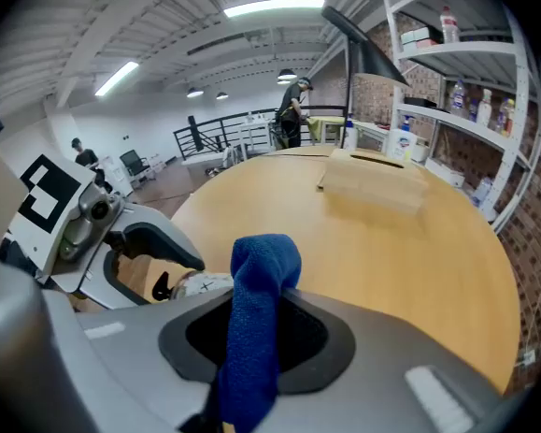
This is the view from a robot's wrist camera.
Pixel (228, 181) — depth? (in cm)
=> 44.6 cm
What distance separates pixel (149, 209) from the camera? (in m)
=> 0.126 m
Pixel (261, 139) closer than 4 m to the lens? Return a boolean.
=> true
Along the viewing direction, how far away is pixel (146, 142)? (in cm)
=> 289.3 cm
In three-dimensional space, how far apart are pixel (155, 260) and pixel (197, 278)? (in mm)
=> 191 mm
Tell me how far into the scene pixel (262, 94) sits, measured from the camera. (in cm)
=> 361.5 cm
